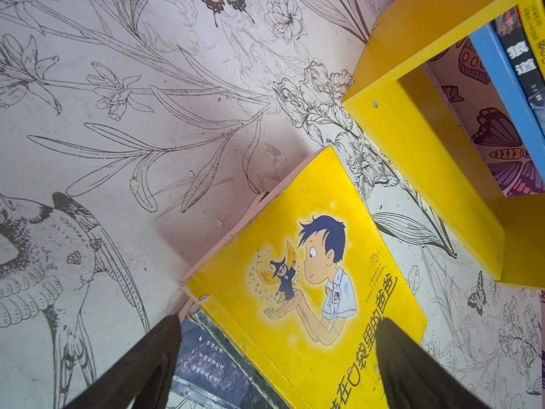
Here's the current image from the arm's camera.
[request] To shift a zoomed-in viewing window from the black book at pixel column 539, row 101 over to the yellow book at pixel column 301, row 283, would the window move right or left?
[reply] left
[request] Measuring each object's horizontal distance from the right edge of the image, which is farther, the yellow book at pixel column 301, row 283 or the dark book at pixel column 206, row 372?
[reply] the dark book
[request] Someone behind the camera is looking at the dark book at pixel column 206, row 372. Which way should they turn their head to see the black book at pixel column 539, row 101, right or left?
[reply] right
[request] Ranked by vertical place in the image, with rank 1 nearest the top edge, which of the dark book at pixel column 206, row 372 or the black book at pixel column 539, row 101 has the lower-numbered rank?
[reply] the black book
